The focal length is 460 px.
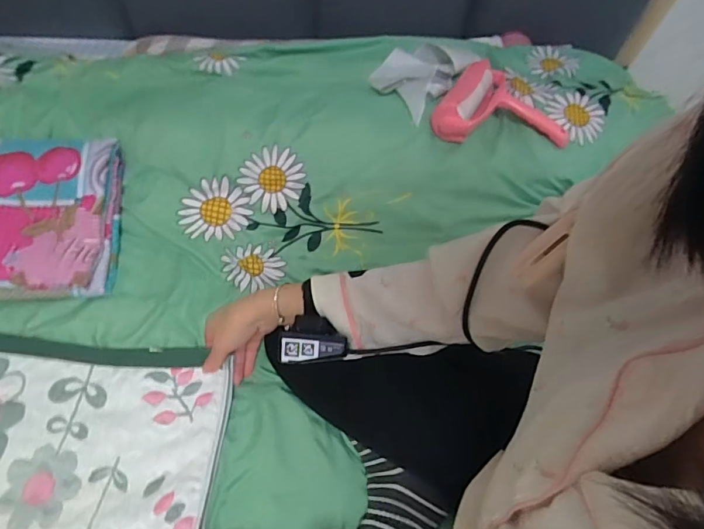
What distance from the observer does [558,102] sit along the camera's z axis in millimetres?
758

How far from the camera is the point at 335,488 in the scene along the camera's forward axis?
0.54 meters

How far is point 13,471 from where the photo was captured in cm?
50.6

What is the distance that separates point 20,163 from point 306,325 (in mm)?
497

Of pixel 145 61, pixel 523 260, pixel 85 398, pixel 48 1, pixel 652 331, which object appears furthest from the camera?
pixel 48 1

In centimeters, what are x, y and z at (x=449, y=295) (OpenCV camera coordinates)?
(8.8, 2.8, 41.9)

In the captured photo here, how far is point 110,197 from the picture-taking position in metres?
0.66

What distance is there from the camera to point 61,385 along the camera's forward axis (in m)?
0.55

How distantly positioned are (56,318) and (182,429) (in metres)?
0.23

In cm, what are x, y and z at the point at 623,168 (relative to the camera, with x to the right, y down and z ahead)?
(14.2, -5.0, 24.4)

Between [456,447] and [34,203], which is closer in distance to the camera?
[456,447]

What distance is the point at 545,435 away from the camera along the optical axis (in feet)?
0.98

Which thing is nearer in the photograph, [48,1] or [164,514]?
[164,514]

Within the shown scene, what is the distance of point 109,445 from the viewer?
52.8cm

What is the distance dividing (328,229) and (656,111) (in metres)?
0.59

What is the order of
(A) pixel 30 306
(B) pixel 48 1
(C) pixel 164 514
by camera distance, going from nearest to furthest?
(C) pixel 164 514
(A) pixel 30 306
(B) pixel 48 1

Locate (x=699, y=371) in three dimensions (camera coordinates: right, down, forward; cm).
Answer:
(16.0, 4.9, 21.4)

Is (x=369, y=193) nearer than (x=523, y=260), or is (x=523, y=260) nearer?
(x=523, y=260)

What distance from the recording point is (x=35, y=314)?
611 millimetres

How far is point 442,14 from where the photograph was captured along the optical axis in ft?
3.84

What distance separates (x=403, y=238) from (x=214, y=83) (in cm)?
38.5

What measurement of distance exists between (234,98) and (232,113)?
36mm

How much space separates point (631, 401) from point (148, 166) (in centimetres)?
66.9
